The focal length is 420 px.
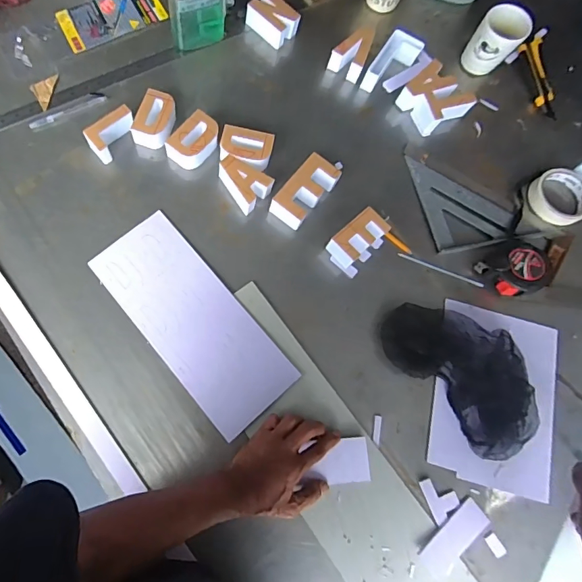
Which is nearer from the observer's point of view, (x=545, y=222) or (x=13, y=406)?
(x=545, y=222)

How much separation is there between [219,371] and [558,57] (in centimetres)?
83.6

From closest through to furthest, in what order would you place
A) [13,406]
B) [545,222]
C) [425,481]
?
[425,481] → [545,222] → [13,406]

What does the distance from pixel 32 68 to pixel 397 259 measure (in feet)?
2.332

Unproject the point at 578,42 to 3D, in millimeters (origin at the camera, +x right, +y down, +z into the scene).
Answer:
(502, -449, 835)

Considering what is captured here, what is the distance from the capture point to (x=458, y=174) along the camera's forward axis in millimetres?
781

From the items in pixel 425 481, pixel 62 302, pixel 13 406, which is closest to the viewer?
pixel 62 302

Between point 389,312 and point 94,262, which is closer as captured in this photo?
point 94,262

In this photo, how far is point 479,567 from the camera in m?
0.642

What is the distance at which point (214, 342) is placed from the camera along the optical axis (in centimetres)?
61.6

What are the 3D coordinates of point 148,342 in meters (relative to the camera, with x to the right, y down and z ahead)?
(-0.212, 0.075, 0.602)

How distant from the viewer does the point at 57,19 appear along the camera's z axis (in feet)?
2.232

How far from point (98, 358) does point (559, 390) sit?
705 mm

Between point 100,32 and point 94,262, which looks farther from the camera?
point 100,32

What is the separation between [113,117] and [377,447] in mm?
637

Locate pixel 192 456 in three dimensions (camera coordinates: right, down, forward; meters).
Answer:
(-0.141, 0.228, 0.590)

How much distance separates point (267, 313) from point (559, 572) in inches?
17.62

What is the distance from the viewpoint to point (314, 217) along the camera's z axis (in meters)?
0.708

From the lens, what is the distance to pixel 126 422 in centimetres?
58.1

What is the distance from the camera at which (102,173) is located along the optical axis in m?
0.642

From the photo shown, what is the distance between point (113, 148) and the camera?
66.3 centimetres

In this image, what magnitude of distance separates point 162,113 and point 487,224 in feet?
1.836

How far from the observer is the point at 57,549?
270 millimetres
